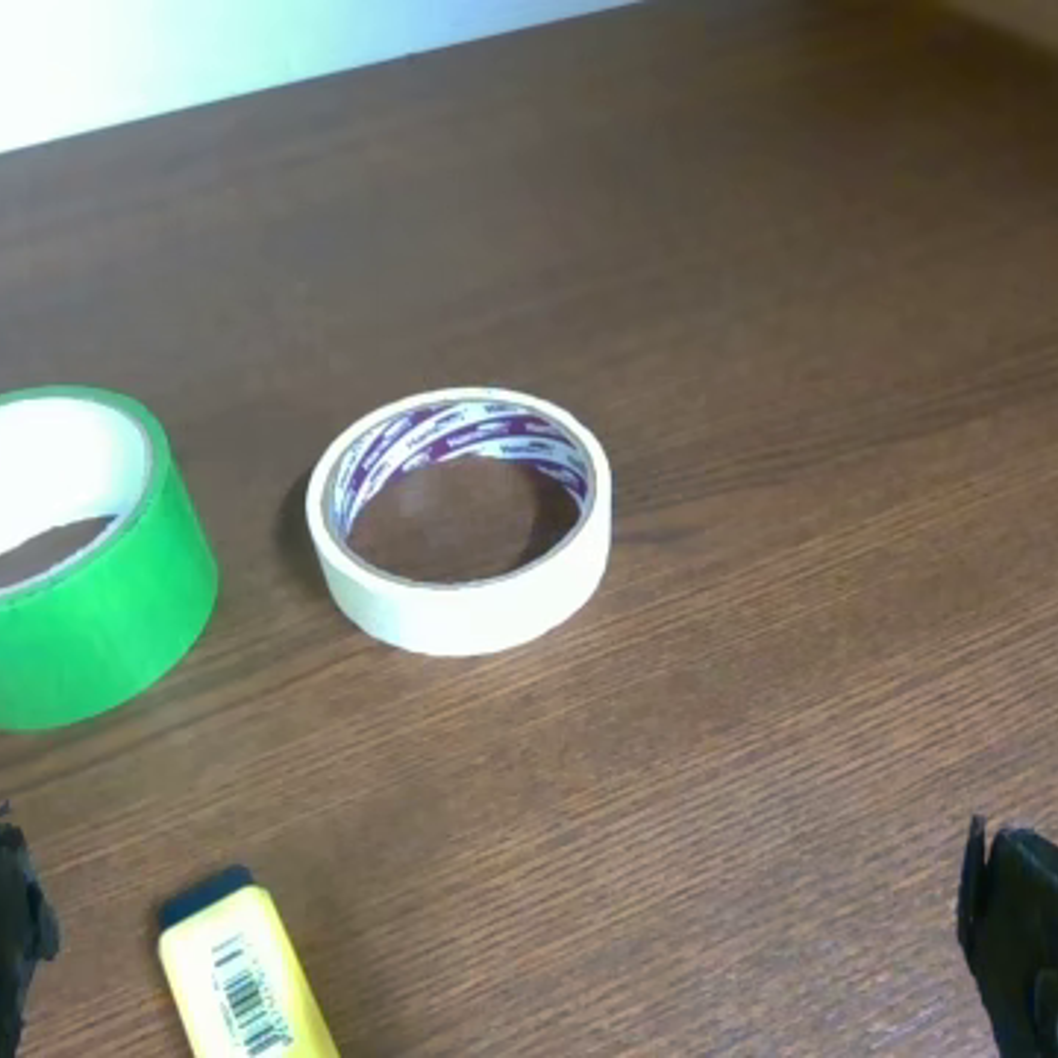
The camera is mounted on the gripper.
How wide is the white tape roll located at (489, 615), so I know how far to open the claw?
86 millimeters
